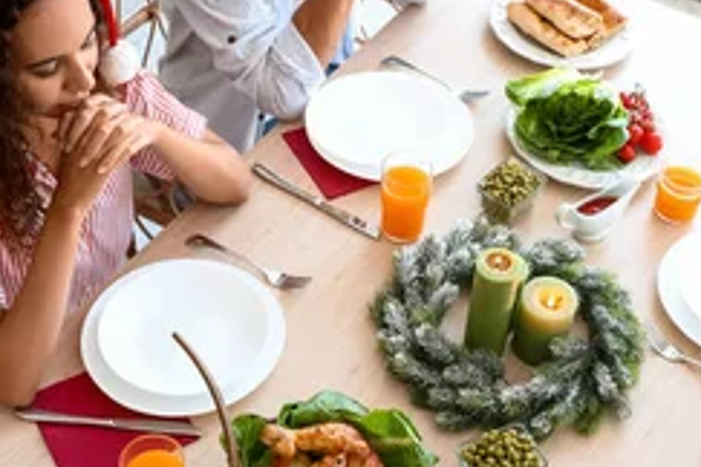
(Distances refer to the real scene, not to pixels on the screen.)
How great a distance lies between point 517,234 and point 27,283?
26.6 inches

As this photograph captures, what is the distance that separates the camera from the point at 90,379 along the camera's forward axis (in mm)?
1399

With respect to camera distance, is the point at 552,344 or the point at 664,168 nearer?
the point at 552,344

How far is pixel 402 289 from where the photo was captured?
1.48 meters

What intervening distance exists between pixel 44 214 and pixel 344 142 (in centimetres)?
46

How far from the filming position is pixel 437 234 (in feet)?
5.20

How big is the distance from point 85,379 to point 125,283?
0.15m

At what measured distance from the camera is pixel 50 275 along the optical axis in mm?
1380

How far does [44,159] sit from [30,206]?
0.26ft

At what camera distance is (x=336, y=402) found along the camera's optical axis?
126 centimetres

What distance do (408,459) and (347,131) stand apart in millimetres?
668

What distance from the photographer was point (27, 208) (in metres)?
1.50

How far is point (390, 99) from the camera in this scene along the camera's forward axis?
1782 mm

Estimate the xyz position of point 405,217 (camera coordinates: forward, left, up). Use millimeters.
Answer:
(1550, -77, 22)

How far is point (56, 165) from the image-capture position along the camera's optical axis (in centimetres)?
155

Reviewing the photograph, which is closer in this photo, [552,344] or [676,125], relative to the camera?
[552,344]

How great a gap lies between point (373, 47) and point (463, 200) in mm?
395

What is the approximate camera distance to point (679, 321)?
4.90ft

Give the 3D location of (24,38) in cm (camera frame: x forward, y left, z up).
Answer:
(136, 39, 24)

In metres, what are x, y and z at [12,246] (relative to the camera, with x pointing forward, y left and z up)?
(1.51, 0.45, -0.02)
